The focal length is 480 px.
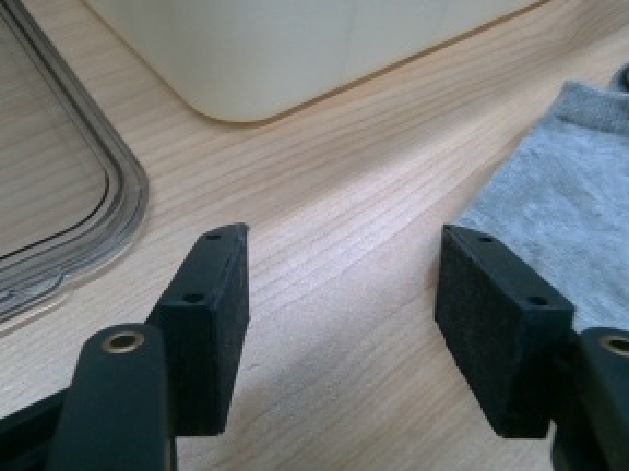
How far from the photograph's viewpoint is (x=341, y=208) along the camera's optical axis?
0.159 m

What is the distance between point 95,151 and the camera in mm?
157

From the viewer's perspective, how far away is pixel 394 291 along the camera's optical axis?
141 millimetres

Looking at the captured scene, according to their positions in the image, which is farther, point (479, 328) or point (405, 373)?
point (405, 373)

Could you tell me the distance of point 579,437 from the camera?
0.066m

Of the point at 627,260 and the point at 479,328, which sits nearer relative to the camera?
the point at 479,328

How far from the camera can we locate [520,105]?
0.206 metres

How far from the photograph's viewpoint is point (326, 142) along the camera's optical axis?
179mm

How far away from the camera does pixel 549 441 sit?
4.37 inches

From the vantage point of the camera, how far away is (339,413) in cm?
11.8

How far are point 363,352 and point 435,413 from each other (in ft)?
0.077

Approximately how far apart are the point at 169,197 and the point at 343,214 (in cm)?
5.8

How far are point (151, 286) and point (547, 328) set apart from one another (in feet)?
0.334

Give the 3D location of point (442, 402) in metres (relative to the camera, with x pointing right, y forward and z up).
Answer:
(0.033, 0.122, -0.043)

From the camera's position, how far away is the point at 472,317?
0.286 feet

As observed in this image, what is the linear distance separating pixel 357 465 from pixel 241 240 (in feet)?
0.199

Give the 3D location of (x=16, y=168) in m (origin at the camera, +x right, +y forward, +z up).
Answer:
(-0.098, 0.152, 0.022)

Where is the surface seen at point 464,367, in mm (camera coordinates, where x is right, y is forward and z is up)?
(28, 90, -25)

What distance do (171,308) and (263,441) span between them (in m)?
0.057

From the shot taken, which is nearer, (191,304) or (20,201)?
(191,304)

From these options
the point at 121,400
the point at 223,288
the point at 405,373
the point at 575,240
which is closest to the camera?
the point at 121,400

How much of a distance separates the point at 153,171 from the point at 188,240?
33 millimetres

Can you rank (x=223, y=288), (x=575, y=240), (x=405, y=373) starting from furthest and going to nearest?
1. (x=575, y=240)
2. (x=405, y=373)
3. (x=223, y=288)
